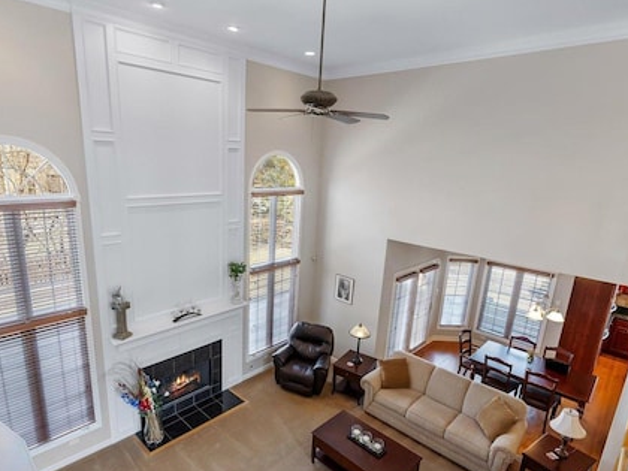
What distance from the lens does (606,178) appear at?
196 inches

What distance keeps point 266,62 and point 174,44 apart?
1.61 metres

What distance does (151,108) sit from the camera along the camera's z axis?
16.5 ft

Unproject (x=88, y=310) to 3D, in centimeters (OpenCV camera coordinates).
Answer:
(-287, 95, 466)

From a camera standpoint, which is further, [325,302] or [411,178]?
[325,302]

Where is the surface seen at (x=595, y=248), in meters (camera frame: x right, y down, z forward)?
(3.36, 0.19, 5.10)

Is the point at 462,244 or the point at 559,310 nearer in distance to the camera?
the point at 462,244

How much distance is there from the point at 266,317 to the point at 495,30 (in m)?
5.53

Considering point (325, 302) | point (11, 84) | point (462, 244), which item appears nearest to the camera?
point (11, 84)

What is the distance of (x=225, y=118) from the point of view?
232 inches

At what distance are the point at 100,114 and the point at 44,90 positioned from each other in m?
0.61

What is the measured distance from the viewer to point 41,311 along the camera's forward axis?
4.30 m

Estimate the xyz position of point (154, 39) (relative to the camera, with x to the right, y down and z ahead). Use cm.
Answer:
(-204, -246, 493)

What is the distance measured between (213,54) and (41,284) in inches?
150

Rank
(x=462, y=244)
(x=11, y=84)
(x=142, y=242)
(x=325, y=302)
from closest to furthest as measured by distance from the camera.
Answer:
1. (x=11, y=84)
2. (x=142, y=242)
3. (x=462, y=244)
4. (x=325, y=302)

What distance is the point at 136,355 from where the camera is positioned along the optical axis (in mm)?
5191

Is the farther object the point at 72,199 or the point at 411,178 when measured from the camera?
the point at 411,178

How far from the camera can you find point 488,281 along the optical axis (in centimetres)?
976

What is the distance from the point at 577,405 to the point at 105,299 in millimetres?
7867

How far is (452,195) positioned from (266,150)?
119 inches

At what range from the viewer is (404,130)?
6.58m

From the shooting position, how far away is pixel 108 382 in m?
4.96

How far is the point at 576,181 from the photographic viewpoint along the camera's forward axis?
17.0 feet
